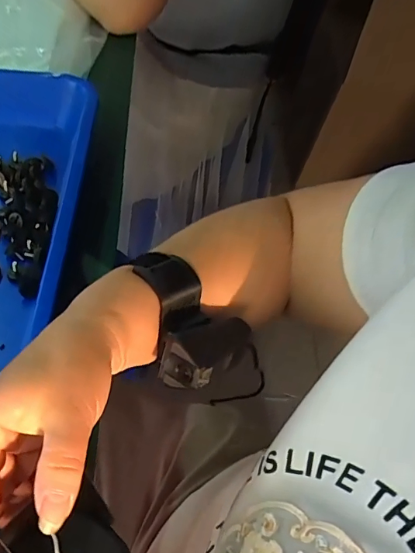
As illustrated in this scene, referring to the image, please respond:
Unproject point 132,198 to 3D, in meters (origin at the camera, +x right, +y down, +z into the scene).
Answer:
(-0.178, -0.157, 1.051)

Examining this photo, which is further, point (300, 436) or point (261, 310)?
point (261, 310)

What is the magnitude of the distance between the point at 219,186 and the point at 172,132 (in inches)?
6.92

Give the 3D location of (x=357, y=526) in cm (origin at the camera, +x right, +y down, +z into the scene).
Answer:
(6.9, 11.9, 21.2)

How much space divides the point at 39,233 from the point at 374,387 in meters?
0.302

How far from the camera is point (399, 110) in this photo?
4.951ft

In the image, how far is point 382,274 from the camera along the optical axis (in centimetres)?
28.3

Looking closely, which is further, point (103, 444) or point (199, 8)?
point (199, 8)

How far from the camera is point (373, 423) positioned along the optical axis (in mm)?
231

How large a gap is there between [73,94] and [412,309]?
406 mm

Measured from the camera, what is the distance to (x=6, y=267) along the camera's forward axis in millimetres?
387

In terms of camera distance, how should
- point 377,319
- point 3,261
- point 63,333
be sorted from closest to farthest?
1. point 63,333
2. point 377,319
3. point 3,261

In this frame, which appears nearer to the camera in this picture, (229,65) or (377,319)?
(377,319)

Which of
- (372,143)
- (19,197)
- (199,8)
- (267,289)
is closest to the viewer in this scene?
(267,289)

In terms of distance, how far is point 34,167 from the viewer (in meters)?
0.466

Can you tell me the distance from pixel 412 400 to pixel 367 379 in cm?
2.3

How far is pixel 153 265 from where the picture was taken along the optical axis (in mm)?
286

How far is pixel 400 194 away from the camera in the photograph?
0.299 metres

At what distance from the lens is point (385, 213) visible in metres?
0.295

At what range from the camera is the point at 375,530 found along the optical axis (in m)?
0.208

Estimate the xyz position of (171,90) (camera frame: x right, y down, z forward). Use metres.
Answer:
(-0.079, -0.301, 0.884)

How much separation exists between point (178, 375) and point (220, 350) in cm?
3.6

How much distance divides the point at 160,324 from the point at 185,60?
69.7 centimetres
